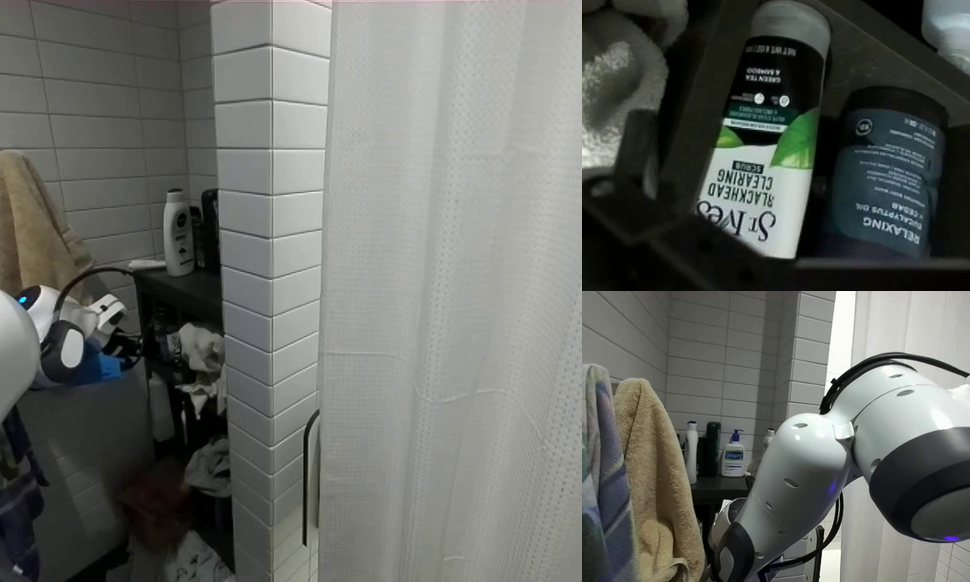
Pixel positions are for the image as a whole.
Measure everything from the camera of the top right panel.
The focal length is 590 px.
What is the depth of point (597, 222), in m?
0.11
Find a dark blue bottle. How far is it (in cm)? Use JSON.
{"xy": [885, 168], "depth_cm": 34.8}
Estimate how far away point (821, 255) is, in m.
0.35
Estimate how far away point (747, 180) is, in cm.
29.8
